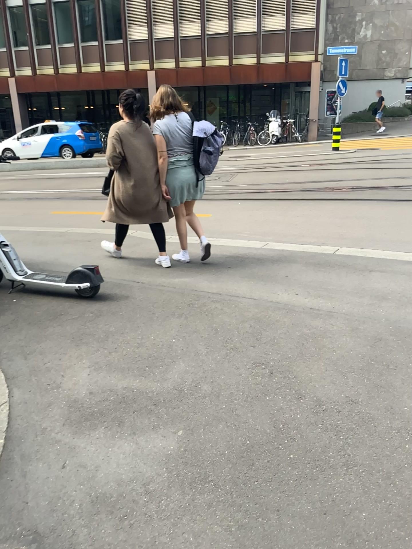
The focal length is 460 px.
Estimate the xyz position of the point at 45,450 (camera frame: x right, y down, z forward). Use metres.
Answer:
(-0.72, 0.82, 2.06)

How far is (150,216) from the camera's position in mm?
4402

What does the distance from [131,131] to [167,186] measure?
2.02ft

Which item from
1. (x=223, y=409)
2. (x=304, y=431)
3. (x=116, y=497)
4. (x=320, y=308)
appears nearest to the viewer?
(x=116, y=497)

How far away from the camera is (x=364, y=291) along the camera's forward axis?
3.63m

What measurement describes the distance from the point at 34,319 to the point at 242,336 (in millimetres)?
1595

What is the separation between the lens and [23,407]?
236 cm

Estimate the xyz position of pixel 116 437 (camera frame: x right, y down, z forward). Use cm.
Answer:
(-41, 79, 212)

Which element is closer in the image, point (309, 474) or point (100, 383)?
point (309, 474)

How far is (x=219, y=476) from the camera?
188cm

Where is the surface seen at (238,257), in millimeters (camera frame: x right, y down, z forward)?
(340, -114, 4699)

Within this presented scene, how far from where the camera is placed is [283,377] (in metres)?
2.54

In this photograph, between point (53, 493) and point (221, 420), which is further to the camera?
point (221, 420)

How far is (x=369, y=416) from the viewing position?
2.18 metres

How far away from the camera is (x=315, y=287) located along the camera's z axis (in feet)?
12.4

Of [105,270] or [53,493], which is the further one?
[105,270]

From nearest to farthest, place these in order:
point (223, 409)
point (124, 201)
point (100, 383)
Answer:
point (223, 409) < point (100, 383) < point (124, 201)

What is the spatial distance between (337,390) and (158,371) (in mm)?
993

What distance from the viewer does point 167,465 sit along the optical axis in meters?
1.94

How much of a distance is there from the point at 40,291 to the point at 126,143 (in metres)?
1.57

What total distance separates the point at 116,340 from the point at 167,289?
0.94 m

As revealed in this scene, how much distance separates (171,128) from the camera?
165 inches

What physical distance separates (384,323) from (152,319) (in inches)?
63.0
